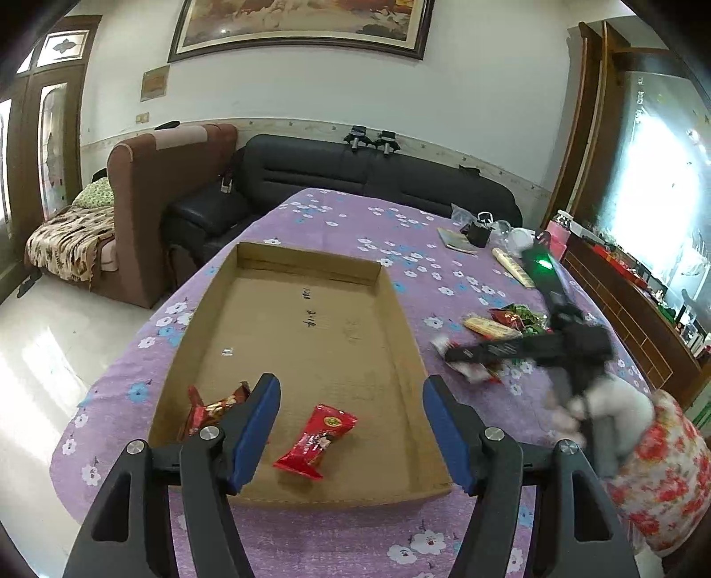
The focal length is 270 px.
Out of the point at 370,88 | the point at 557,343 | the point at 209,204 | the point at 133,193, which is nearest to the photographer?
the point at 557,343

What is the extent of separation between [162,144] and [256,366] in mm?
1283

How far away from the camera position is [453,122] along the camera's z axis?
1392mm

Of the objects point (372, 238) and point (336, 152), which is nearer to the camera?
point (372, 238)

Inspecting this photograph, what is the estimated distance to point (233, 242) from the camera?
41.4 centimetres

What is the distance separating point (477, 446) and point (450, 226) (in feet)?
2.40

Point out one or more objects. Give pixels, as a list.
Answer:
- red floral sleeve (662,480)

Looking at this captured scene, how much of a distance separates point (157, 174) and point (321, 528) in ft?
4.61

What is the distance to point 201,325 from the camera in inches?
9.09

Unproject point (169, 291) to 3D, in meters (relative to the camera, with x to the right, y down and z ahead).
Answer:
(-1.044, -0.089, 1.312)

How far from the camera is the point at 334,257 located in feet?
1.18

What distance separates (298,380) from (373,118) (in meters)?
1.76

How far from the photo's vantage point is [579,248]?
107.5 centimetres

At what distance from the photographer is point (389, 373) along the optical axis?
0.27 m

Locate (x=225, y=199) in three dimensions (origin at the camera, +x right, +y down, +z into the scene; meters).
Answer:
(-0.686, -0.580, 1.291)

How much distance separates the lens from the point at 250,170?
1425mm

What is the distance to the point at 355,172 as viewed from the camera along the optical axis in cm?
143.4
